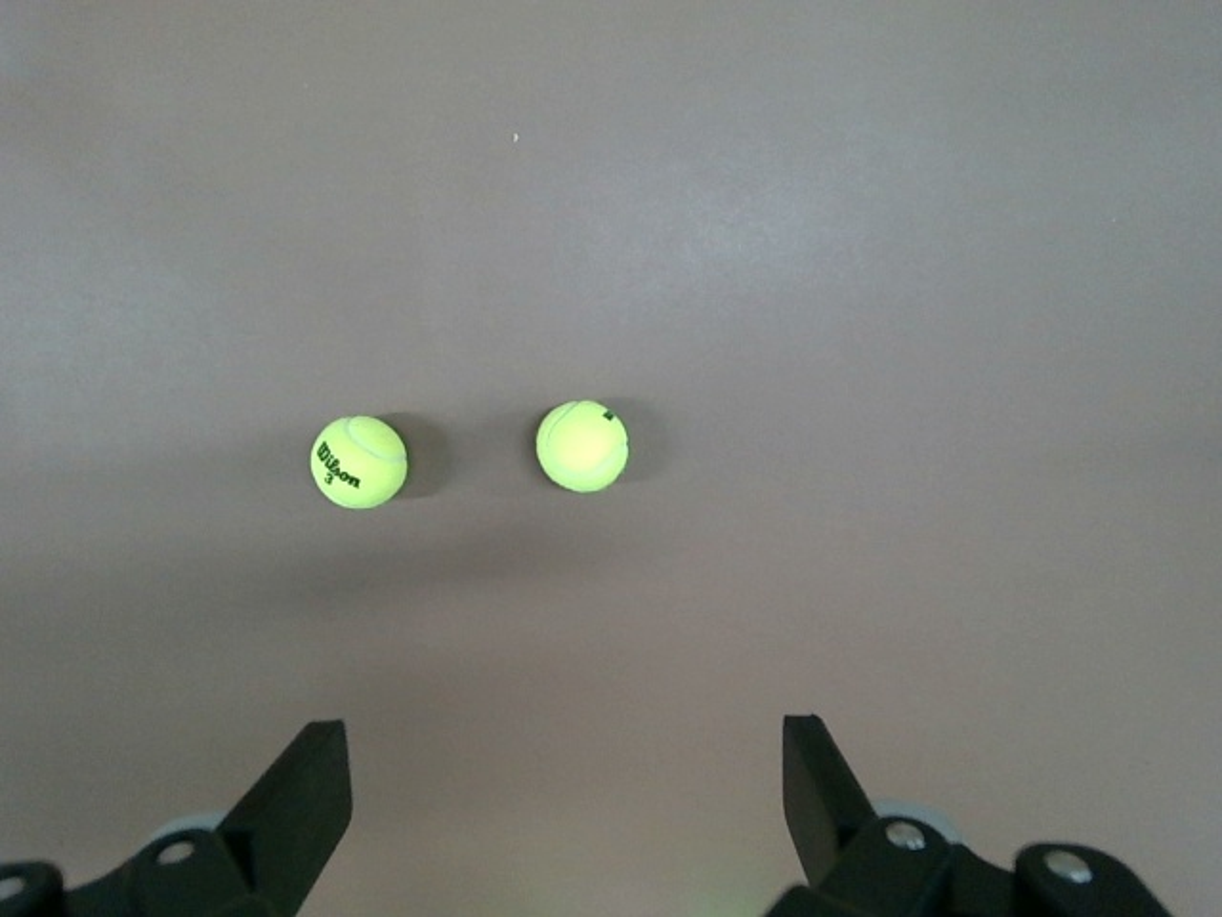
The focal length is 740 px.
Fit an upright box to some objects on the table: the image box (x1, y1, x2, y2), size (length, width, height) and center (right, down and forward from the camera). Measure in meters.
yellow tennis ball: [537, 401, 628, 493], [0.066, 0.061, 0.059], [-0.021, -0.012, 0.554] m

